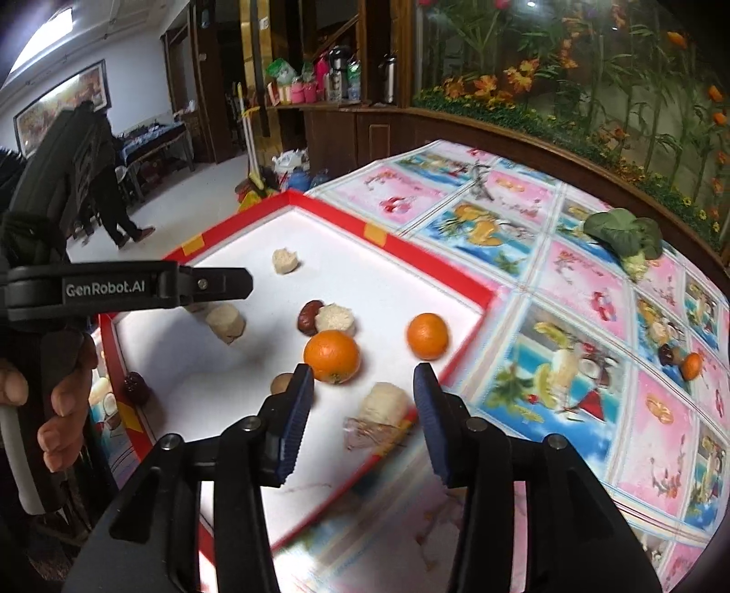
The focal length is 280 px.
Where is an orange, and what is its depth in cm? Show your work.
Location: (331, 353)
Edges: (317, 334), (348, 379)
Apparent span = √((348 - 317)² + (379 - 334)²) = 55 px
Real span ≈ 3.2 cm
Distance = focal length × real span / apparent span = 280 × 3.2 / 55 = 16.3 cm
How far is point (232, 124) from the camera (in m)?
2.790
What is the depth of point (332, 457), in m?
0.138
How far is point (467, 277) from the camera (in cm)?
20.4
